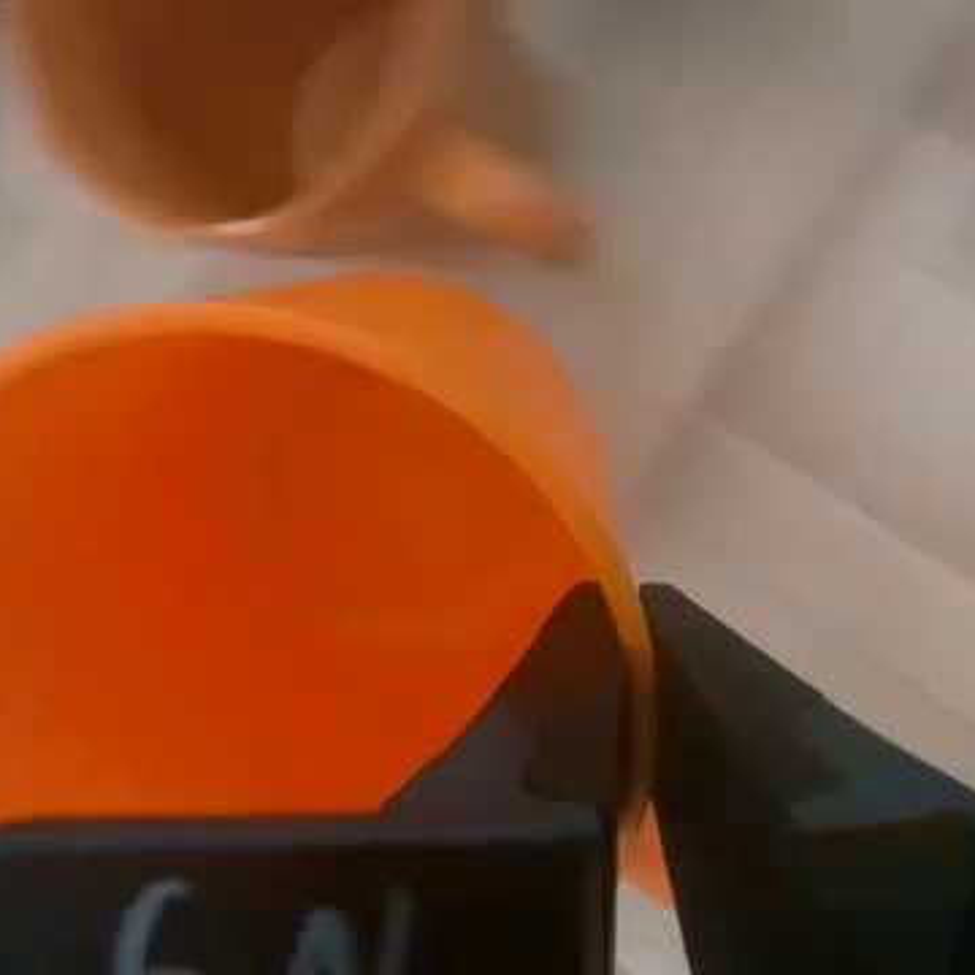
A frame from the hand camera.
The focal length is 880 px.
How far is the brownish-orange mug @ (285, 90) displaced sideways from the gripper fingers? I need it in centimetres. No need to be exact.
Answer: 8 cm left.
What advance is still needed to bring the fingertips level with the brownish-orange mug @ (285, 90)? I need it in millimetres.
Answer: ~171 mm.
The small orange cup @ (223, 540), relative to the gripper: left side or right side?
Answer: Left.
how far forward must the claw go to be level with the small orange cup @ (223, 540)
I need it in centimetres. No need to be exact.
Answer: ~4 cm.
